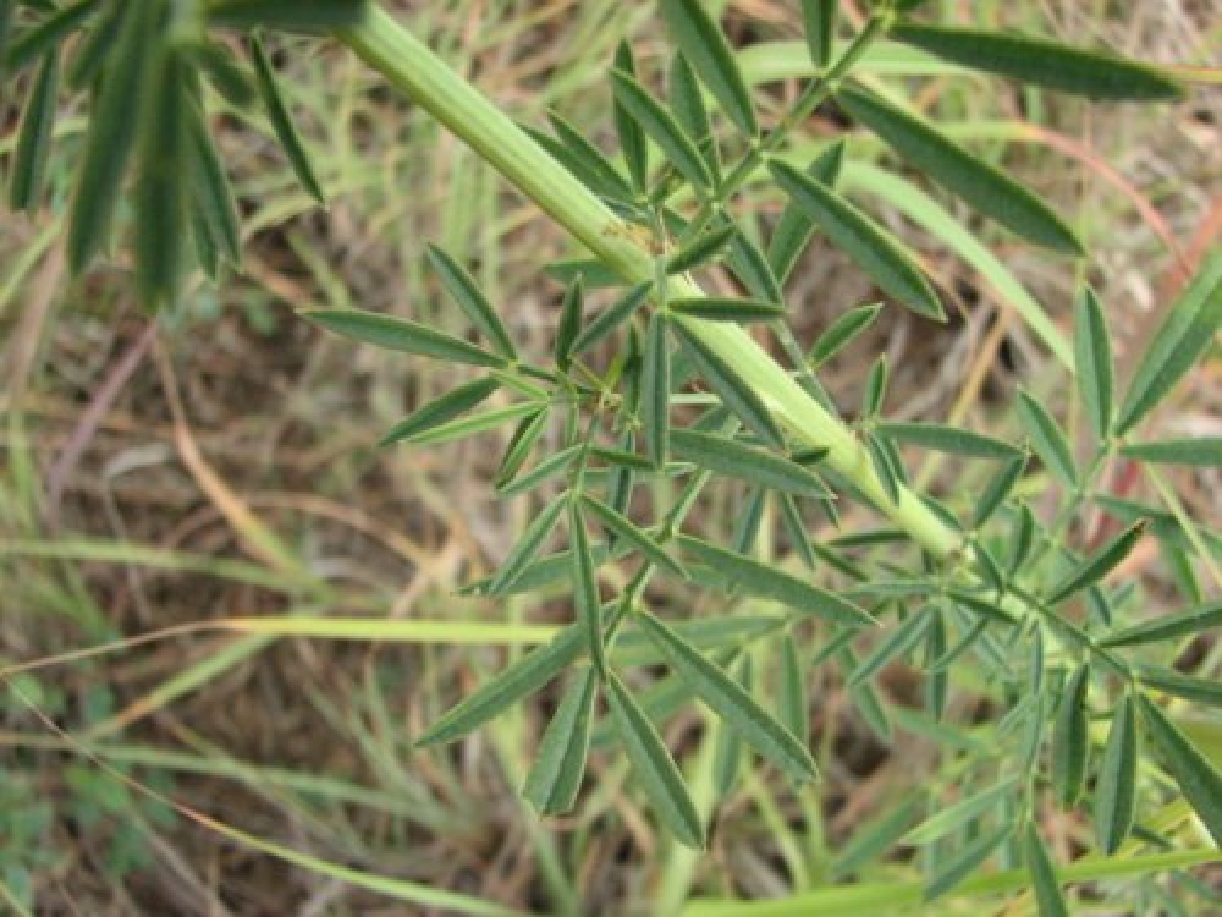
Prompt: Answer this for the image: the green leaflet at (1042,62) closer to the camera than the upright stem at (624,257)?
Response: Yes.

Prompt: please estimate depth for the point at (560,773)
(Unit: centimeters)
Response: Approx. 27 centimeters.

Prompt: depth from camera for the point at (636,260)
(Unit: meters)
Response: Approx. 0.23 meters.

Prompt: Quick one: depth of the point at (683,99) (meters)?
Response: Approx. 0.25 meters.

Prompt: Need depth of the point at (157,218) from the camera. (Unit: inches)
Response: Approx. 6 inches.

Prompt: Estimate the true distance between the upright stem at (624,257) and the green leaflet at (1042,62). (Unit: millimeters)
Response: Approx. 53 millimeters.

